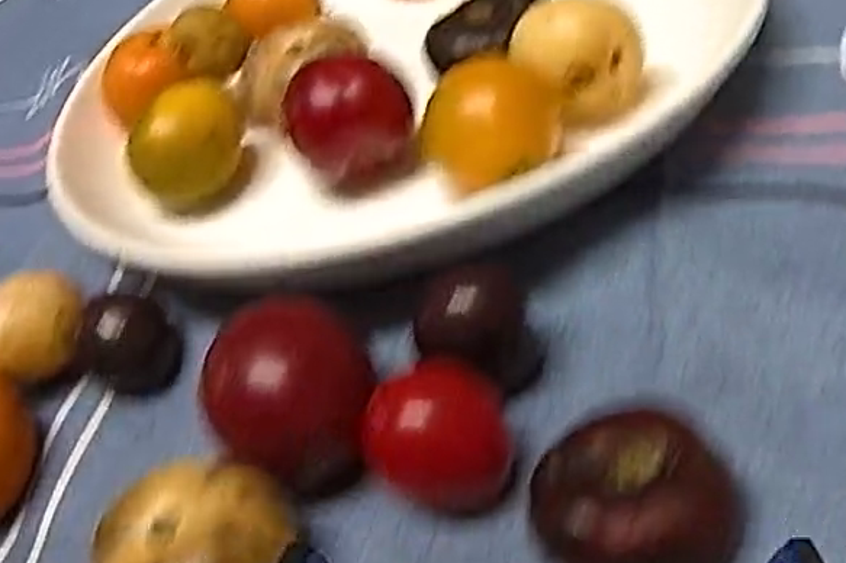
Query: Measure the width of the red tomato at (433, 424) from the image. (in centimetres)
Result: Around 3.0 cm.
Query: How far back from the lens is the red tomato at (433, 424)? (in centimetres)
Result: Around 17.5 cm.
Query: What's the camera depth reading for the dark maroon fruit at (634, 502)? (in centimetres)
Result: Around 15.8 cm.
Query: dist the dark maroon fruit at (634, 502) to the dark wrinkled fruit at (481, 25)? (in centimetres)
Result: Around 17.6 cm.
